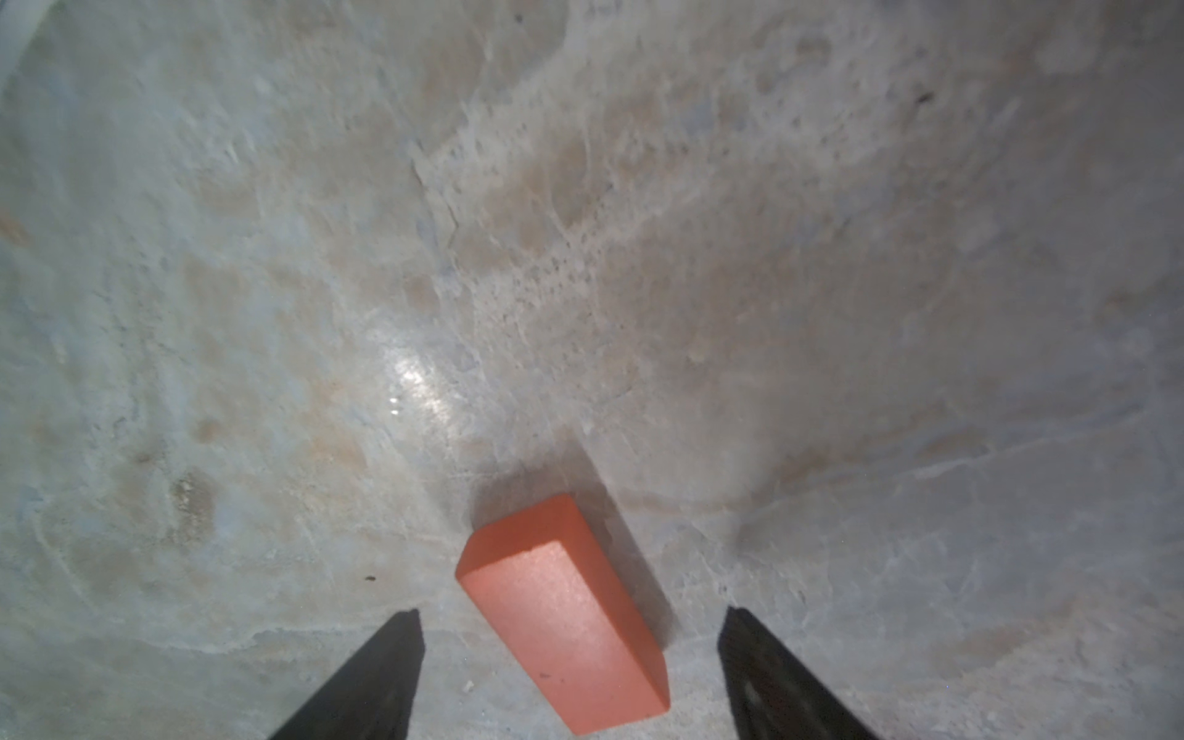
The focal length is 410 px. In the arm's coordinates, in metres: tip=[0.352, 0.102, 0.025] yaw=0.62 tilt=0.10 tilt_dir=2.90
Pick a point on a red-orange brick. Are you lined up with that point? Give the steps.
Red-orange brick: pixel (563, 615)
Spot straight below the gripper: (568, 619)
Gap right in the picture: about -0.001 m
Gap up in the picture: about 0.001 m
Picture right, in the arm's axes = (cos(yaw), sin(yaw)) = (cos(0.62), sin(0.62)) = (0.814, 0.581)
Picture up, in the arm's axes = (-sin(yaw), cos(yaw)) = (-0.581, 0.814)
Move = gap right * picture right + gap up * picture up = -0.001 * (0.814, 0.581) + 0.001 * (-0.581, 0.814) = (-0.001, 0.000) m
Goal = tip + move = (0.352, 0.102) + (-0.001, 0.000) = (0.351, 0.102) m
Distance to move = sqrt((-0.001)^2 + 0.000^2) = 0.001 m
Lined up (within 0.02 m)? 0.001 < 0.02, so yes
